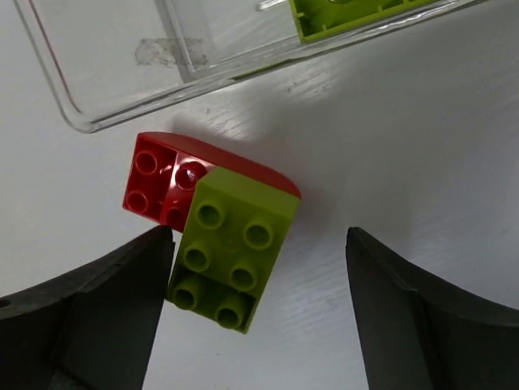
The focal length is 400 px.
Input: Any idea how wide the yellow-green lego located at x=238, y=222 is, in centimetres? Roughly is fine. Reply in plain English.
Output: The physical width of the yellow-green lego located at x=238, y=222 comes out to 3 centimeters.
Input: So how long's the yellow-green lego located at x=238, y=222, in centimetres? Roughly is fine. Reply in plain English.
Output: End to end, the yellow-green lego located at x=238, y=222 spans about 5 centimeters.
